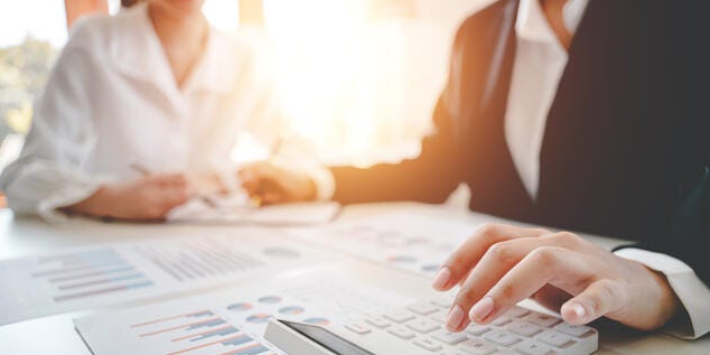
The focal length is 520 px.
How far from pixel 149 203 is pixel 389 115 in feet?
6.61

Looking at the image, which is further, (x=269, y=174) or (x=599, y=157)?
(x=269, y=174)

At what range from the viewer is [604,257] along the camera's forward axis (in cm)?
42

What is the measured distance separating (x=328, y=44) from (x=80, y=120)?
1.88 metres

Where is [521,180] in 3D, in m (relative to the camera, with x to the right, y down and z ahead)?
(0.31, 0.01, 0.98)

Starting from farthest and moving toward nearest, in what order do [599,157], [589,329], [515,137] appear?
[515,137] → [599,157] → [589,329]

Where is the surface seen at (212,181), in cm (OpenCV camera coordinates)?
(-30, 1, 108)

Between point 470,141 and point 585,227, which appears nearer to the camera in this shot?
point 585,227

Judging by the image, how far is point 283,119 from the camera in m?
1.55

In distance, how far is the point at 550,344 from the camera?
372 mm

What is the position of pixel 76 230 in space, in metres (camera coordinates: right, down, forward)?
(-0.46, 0.09, 0.87)

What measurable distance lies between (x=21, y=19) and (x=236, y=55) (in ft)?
4.63

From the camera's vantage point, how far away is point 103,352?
1.31 feet

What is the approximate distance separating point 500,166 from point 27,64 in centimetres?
226

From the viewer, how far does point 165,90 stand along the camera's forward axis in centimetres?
128

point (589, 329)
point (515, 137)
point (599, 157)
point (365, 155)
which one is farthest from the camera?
point (365, 155)

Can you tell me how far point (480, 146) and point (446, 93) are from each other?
19 cm

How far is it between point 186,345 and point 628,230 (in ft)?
2.30

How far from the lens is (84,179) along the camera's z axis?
38.5 inches

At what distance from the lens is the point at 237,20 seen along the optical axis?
2.83m

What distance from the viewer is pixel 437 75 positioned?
9.04ft

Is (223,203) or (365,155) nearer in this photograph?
(223,203)

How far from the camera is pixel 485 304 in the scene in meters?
0.37
